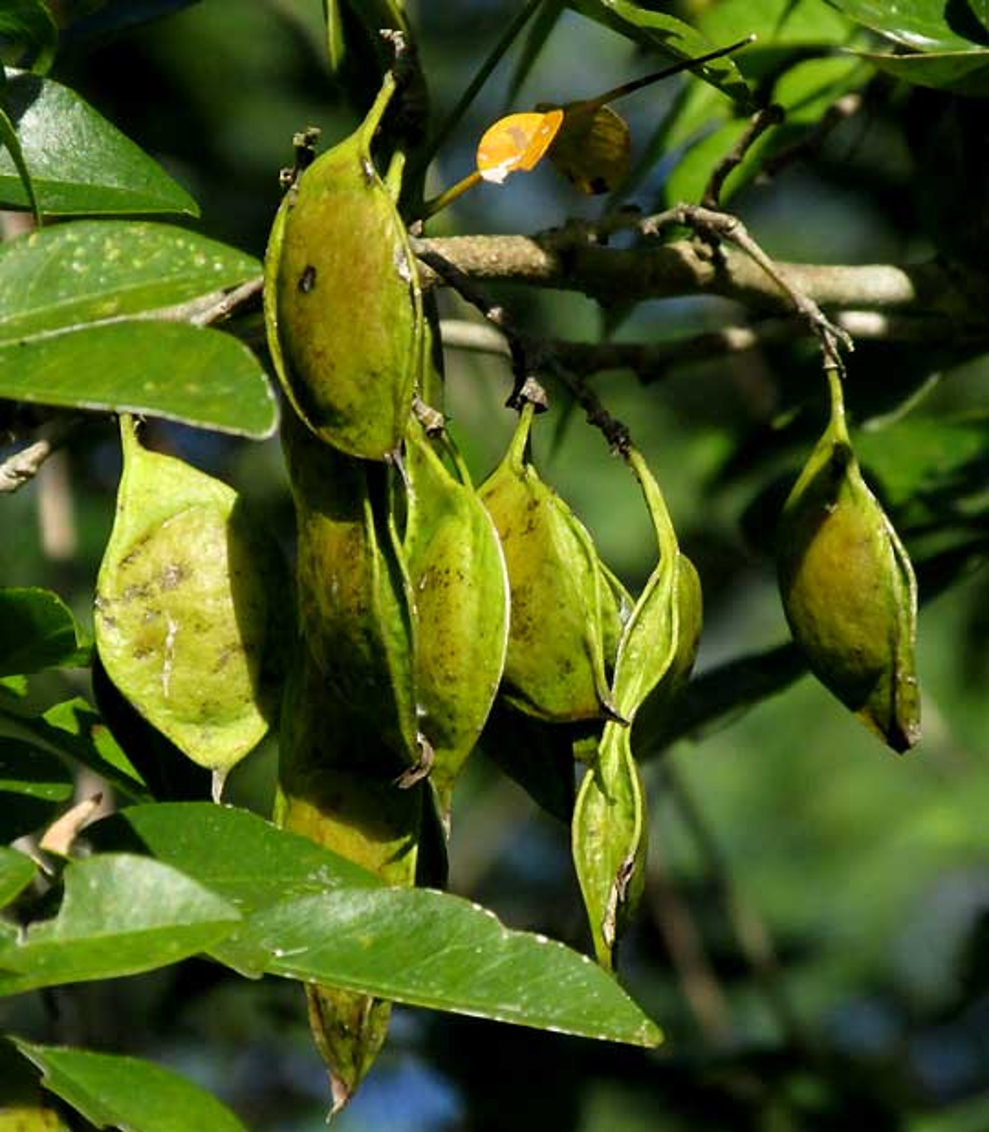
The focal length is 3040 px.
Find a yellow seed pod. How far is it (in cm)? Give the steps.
Pixel: (348, 832)
Opposite edges: (304, 653), (348, 1099)
Span in pixels = sqrt((348 - 304)^2 + (1099 - 653)^2) = 448 px
True span: about 6.9 cm
Depth = focal length * true span / span in pixels = 3040 * 6.9 / 448 = 46.8 cm
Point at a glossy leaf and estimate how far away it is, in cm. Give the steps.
Pixel: (445, 962)
Opposite edges: (259, 914), (658, 1032)
Span in pixels = sqrt((658 - 259)^2 + (1032 - 914)^2) = 416 px
True span: about 6.0 cm
Depth = focal length * true span / span in pixels = 3040 * 6.0 / 416 = 43.8 cm
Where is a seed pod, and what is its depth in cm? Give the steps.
Pixel: (616, 764)
Opposite edges: (597, 958), (638, 453)
Span in pixels = sqrt((638 - 597)^2 + (958 - 453)^2) = 507 px
True span: about 7.7 cm
Depth = focal length * true span / span in pixels = 3040 * 7.7 / 507 = 46.2 cm
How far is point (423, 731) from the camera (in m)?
0.45
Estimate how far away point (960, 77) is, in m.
0.52
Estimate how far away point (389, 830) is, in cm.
46.6
